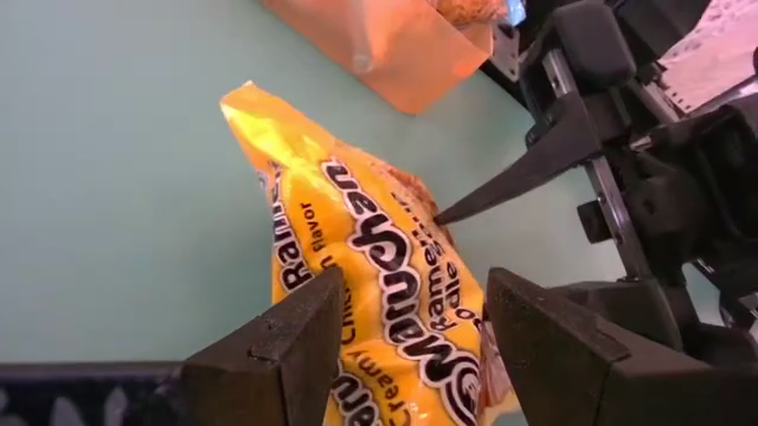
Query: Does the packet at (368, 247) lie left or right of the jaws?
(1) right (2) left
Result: 2
